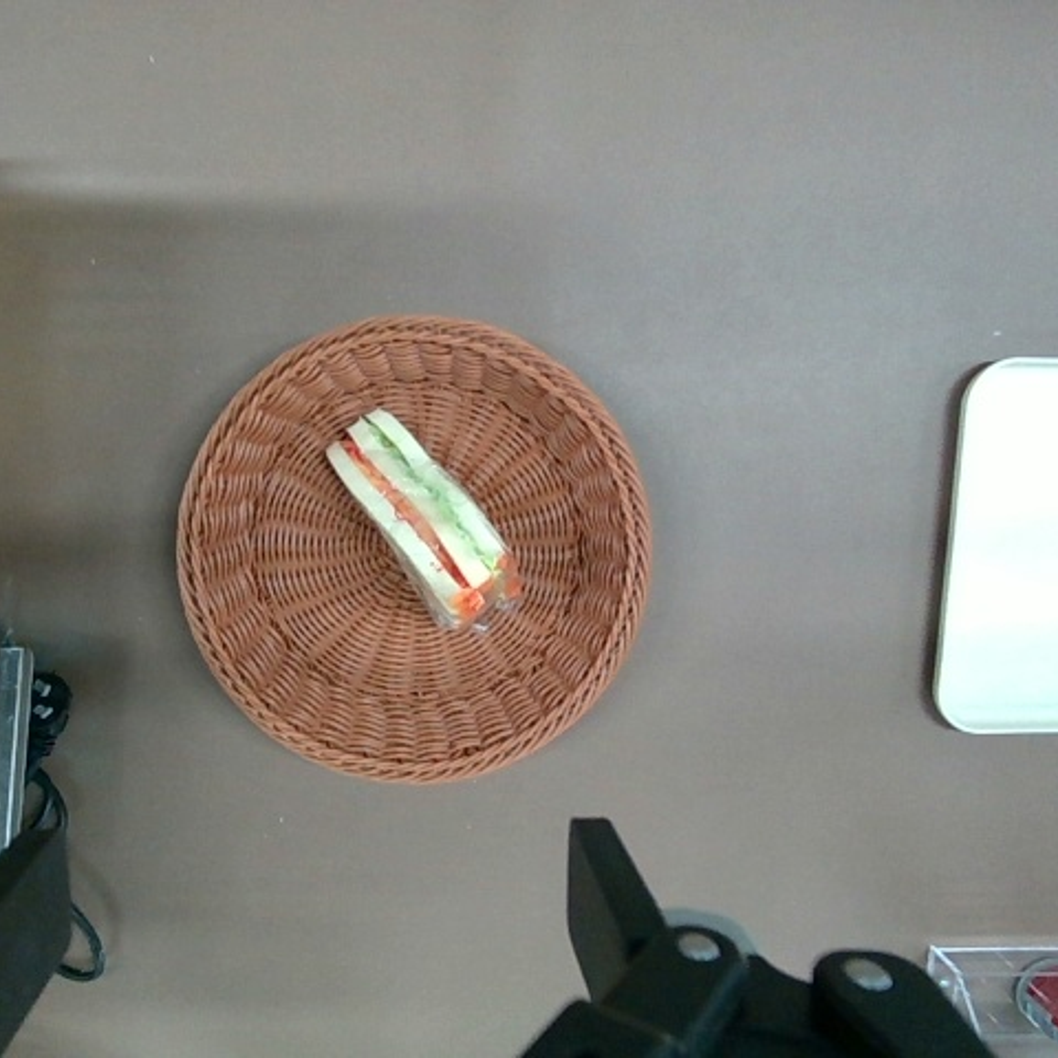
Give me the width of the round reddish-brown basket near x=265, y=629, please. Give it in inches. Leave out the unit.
11.5

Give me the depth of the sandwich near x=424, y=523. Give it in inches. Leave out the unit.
18.8

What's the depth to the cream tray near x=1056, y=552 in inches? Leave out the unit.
23.6

